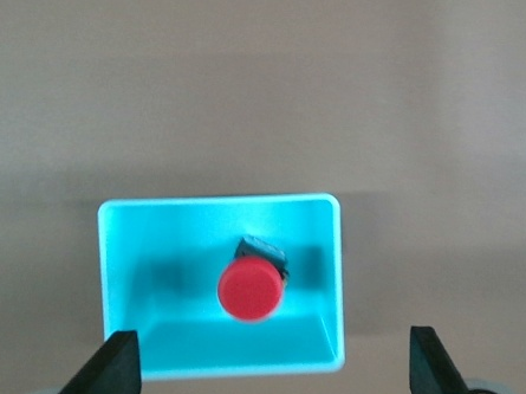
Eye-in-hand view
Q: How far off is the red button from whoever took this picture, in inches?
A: Approximately 10.1 inches.
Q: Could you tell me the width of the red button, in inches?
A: Approximately 1.4 inches.
